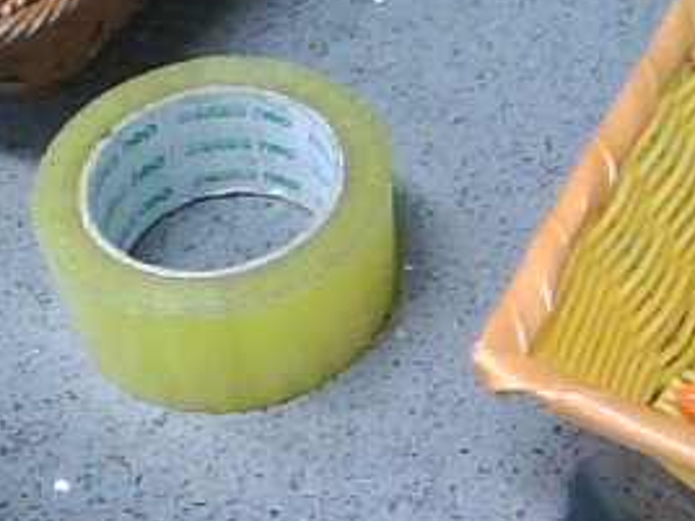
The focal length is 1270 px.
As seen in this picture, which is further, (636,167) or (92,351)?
(92,351)

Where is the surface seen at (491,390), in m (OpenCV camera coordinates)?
(0.035, 0.031, 0.309)

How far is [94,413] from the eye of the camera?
39.3 cm

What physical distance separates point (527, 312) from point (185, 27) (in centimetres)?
24.2

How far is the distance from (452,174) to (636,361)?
116 millimetres

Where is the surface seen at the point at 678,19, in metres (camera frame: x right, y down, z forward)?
(0.102, -0.074, 0.399)

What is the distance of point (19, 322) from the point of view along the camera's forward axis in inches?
16.42

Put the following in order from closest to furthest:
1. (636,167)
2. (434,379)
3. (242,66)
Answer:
(636,167)
(434,379)
(242,66)

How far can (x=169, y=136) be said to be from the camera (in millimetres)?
422

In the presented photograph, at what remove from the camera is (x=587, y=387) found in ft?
0.987

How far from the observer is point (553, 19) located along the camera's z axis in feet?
1.641

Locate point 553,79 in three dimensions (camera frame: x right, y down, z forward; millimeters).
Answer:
(76, -67, 478)

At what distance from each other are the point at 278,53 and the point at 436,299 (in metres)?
0.137

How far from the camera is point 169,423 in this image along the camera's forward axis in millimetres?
388

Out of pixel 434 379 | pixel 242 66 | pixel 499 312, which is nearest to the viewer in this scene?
pixel 499 312

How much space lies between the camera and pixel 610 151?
0.359 m

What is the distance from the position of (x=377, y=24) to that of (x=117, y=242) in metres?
0.147

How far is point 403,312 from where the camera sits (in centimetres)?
41.1

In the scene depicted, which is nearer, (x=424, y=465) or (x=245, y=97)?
(x=424, y=465)

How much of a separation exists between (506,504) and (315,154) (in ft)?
0.422

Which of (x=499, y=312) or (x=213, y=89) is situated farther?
(x=213, y=89)

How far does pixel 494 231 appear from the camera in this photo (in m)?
0.431

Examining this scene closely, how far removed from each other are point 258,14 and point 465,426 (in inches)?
8.31
